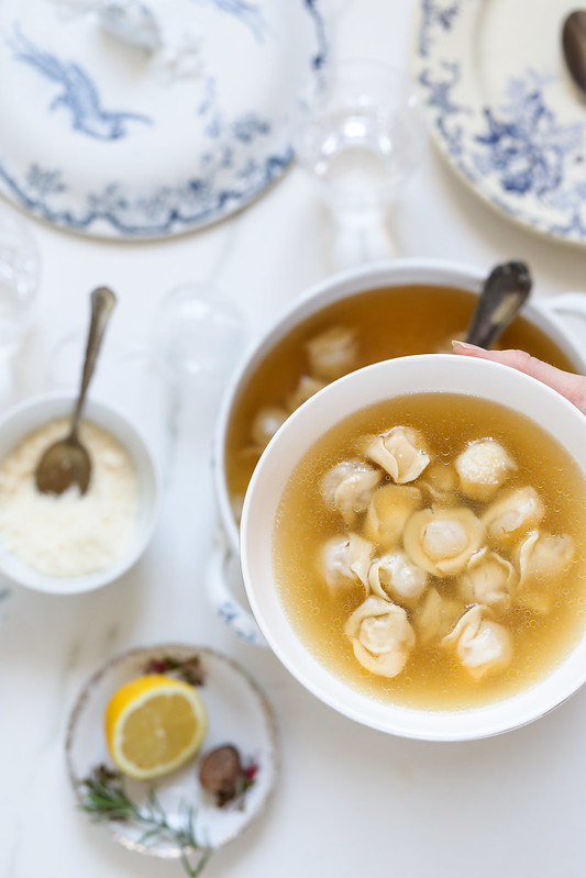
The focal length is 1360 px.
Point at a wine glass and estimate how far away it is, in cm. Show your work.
Location: (360, 151)
Edges: (360, 60), (360, 260)
Size in pixels = 260 − 60 = 200 px
Physical size ≈ 12.7 cm
Distance = focal length × physical size ÷ size in pixels = 1360 × 12.7 ÷ 200 = 86.4 cm
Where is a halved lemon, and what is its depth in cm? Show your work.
Location: (154, 725)
Edges: (118, 767), (189, 686)
Size in pixels = √((189 − 118)² + (767 − 686)²) = 108 px
Physical size ≈ 6.5 cm
Distance = focal length × physical size ÷ size in pixels = 1360 × 6.5 ÷ 108 = 81.9 cm
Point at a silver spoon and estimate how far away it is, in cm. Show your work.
Location: (70, 449)
Edges: (57, 493), (106, 287)
Size in pixels = √((106 − 57)² + (493 − 287)²) = 212 px
Physical size ≈ 12.9 cm
Distance = focal length × physical size ÷ size in pixels = 1360 × 12.9 ÷ 212 = 82.8 cm
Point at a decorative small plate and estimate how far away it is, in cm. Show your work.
Location: (183, 785)
Edges: (103, 668), (249, 822)
Size in pixels = √((249 − 103)² + (822 − 668)²) = 212 px
Physical size ≈ 12.9 cm
Distance = focal length × physical size ÷ size in pixels = 1360 × 12.9 ÷ 212 = 82.8 cm
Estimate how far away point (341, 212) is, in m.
0.85
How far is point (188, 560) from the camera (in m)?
0.83
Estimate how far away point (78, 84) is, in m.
0.84
